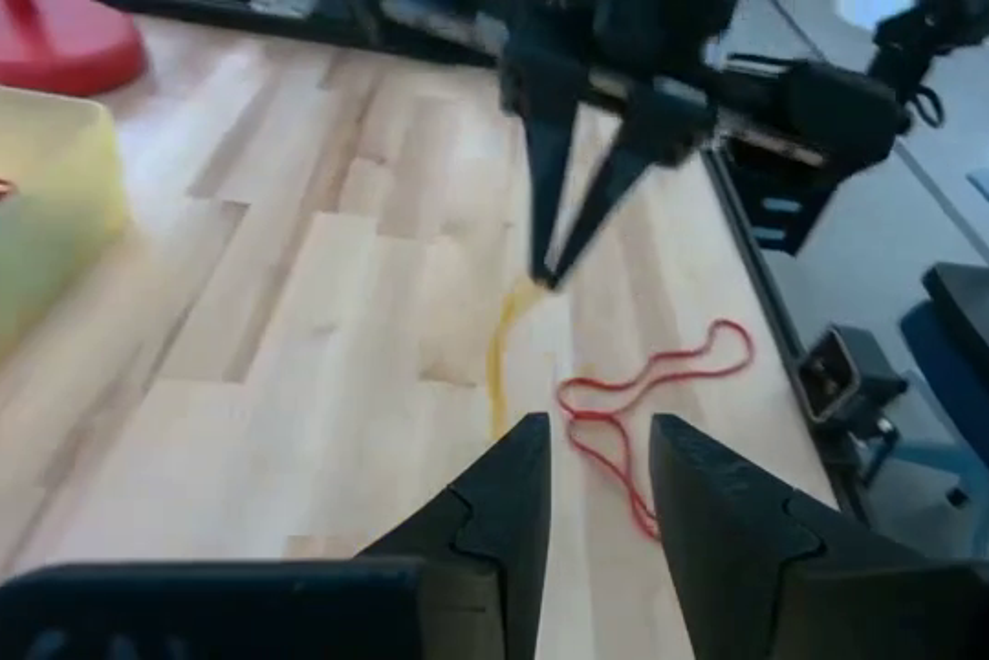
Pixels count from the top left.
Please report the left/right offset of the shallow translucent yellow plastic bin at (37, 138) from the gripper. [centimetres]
left: 32.0 centimetres

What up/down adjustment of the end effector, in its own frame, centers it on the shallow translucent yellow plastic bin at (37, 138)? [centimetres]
up: 4.7 centimetres

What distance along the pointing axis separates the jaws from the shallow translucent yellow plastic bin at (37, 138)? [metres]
0.276 metres

